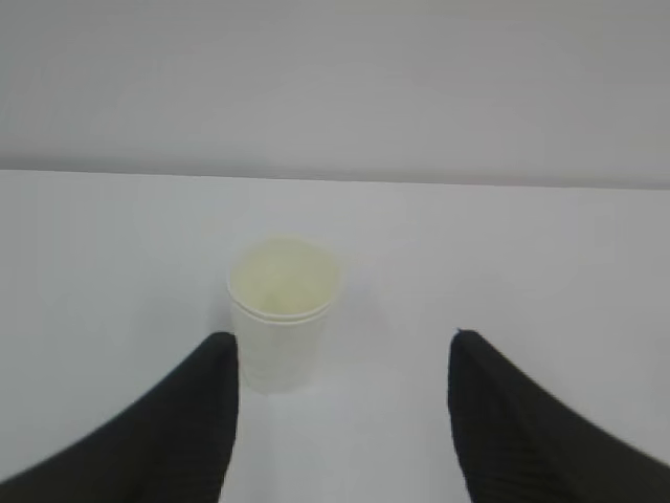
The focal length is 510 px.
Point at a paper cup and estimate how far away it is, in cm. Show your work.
Position in the image: (285, 280)
Edges: (284, 238), (284, 391)
Apparent size = 391 - 238 = 153 px
Actual size ~ 10.0 cm
Distance from the camera = focal length * actual size / apparent size = 510 * 10.0 / 153 = 33.3 cm
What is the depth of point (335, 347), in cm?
38.1
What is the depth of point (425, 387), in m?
0.361
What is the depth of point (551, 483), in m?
0.072
